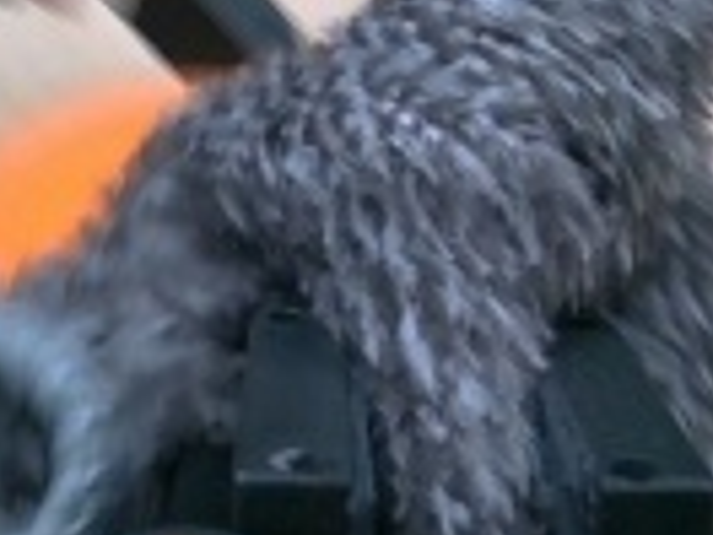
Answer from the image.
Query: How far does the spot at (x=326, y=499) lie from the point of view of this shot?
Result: 0.071 metres.
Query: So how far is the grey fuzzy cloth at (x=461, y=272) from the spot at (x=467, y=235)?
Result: 0.003 metres.
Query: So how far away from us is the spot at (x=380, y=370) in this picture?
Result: 0.084 metres.
